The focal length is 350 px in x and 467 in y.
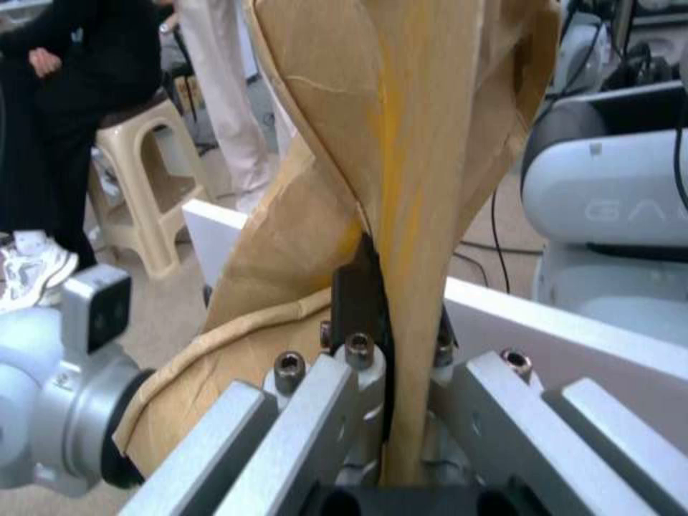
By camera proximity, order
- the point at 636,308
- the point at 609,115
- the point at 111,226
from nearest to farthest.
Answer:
the point at 636,308 < the point at 609,115 < the point at 111,226

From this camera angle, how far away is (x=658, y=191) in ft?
1.668

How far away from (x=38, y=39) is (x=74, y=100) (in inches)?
5.68

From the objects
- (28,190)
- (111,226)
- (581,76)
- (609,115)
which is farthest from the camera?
(581,76)

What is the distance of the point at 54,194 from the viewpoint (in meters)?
1.076

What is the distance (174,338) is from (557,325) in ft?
3.352

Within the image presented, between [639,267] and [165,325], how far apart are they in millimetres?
1186

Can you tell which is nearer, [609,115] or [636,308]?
[636,308]

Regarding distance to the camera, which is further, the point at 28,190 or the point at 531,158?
the point at 28,190

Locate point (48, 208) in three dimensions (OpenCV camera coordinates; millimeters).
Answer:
(-904, -116, 1066)

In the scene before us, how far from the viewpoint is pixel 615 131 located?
657 millimetres

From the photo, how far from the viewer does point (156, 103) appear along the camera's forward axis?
1.232 meters

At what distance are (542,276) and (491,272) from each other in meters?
0.261

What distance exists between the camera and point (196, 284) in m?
1.216

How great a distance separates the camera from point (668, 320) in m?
0.516

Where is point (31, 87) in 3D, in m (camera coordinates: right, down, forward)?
(-0.910, -0.375, 1.020)

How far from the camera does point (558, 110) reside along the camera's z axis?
2.218ft

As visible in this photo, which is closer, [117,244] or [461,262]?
[461,262]

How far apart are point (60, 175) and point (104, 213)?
25.7cm

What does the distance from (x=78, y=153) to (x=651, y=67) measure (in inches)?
78.33

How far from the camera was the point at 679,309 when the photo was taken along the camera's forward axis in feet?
1.710

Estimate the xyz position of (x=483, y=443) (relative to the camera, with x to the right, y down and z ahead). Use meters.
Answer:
(0.032, 0.032, 0.079)

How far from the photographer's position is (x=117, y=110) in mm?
1137
